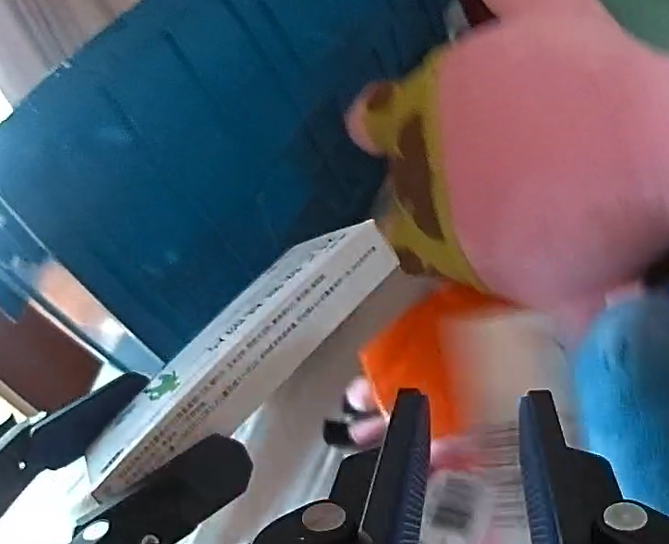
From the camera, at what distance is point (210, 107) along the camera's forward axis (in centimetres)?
36.2

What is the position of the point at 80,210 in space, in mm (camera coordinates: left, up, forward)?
(148, 33, 304)

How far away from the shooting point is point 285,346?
0.538 feet

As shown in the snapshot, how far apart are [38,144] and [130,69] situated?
0.074 meters

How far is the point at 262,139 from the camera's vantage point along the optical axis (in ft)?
1.299

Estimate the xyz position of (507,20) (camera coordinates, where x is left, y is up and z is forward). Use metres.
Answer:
(-0.080, 0.124, 0.252)

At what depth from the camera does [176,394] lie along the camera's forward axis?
0.508ft

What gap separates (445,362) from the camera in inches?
12.14

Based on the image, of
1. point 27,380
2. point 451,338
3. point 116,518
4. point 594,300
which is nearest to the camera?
point 116,518

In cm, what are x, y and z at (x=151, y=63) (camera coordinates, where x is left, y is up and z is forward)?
(11.9, 12.5, 32.5)

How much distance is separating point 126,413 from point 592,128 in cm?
20.4

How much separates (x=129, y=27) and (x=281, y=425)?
0.310m

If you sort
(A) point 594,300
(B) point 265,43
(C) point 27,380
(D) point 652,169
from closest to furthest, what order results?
1. (D) point 652,169
2. (A) point 594,300
3. (B) point 265,43
4. (C) point 27,380

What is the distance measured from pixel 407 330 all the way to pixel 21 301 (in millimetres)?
506

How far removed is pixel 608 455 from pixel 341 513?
14.8cm

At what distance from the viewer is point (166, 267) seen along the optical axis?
34.9cm

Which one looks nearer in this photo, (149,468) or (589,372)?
(149,468)

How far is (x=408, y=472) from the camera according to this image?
9.6 centimetres

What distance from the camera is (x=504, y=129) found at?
228 millimetres

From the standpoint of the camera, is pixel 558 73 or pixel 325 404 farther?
pixel 325 404

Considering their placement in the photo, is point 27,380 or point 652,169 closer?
point 652,169

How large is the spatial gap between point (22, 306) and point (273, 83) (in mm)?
434

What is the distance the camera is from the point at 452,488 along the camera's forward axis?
0.872ft
